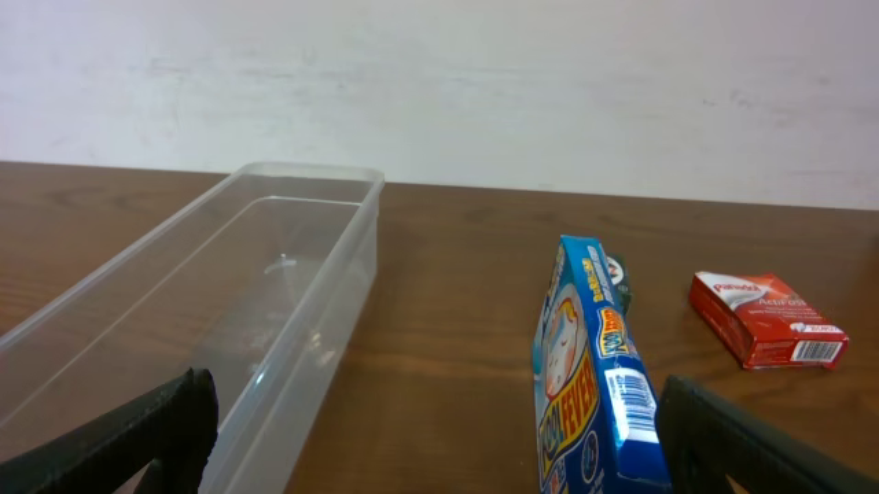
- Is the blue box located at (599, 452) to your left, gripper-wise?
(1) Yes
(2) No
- 2
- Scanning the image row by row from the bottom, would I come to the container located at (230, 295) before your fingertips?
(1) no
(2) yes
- 1
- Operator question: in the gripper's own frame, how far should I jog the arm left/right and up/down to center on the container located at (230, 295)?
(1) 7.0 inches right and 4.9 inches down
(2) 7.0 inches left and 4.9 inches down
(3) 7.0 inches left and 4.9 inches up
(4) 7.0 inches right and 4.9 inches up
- 2
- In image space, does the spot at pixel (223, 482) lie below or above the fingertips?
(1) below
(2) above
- 1
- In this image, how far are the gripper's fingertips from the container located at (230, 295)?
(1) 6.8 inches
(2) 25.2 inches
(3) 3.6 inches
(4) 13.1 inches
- 4
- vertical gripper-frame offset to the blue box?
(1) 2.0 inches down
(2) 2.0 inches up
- 1
